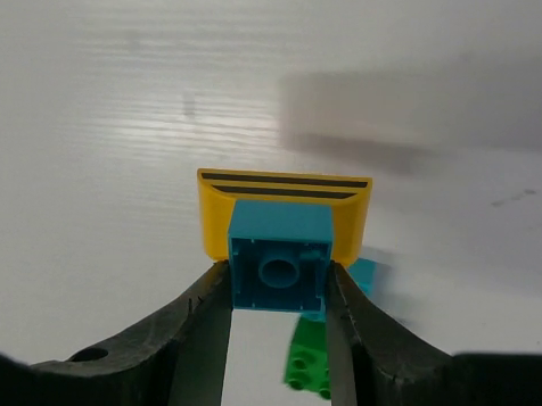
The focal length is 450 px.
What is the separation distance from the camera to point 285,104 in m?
0.197

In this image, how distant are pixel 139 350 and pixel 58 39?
0.189 metres

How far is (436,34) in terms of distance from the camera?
16.6 cm

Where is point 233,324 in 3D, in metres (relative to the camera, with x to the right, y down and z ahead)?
(-0.023, 0.075, 0.277)

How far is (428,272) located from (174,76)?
153mm

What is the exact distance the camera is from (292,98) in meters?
0.195

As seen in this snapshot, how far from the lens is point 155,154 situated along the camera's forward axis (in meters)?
0.231

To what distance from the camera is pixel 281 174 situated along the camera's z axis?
16.2 centimetres

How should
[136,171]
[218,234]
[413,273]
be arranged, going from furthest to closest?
[136,171] → [413,273] → [218,234]

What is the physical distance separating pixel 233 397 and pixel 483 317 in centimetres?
18.2

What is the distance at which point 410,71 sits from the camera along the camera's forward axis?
0.574 ft

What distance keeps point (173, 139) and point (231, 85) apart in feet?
0.141

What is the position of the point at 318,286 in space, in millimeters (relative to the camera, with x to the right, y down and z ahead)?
(15, 26, 139)

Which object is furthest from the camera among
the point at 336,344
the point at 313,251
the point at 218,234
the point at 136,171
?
the point at 136,171

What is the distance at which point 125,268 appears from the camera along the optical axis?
28.0cm

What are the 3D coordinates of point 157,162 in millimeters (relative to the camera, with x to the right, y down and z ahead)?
(-58, -21, 233)

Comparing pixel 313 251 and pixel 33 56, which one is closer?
pixel 313 251

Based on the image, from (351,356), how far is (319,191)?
3.33 inches

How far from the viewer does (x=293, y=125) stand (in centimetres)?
20.2

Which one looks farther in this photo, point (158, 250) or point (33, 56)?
point (158, 250)

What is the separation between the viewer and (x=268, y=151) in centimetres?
21.1

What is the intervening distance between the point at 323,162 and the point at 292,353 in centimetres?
9.5

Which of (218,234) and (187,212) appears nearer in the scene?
(218,234)
